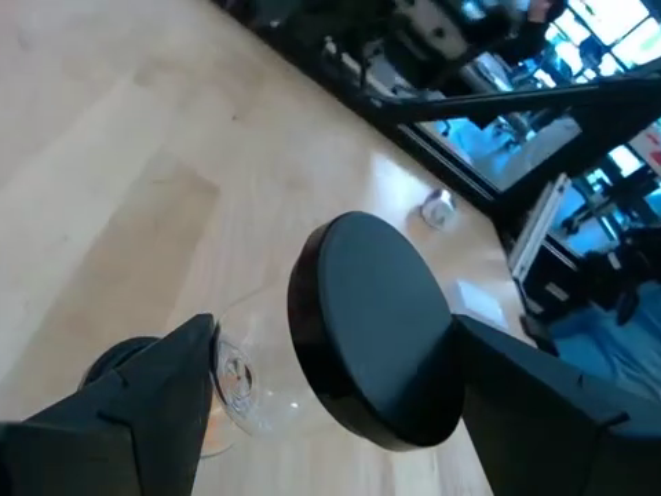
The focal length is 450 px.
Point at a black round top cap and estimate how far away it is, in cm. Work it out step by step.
Pixel: (369, 312)
Opposite edges: (329, 223), (418, 447)
Apparent size = √((418 - 329)² + (447 - 223)²) = 241 px
Real size ≈ 4.3 cm
Distance = focal length × real size / apparent size = 450 × 4.3 / 241 = 8.0 cm
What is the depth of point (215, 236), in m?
0.274
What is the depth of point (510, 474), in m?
0.080
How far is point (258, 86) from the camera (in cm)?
43.1
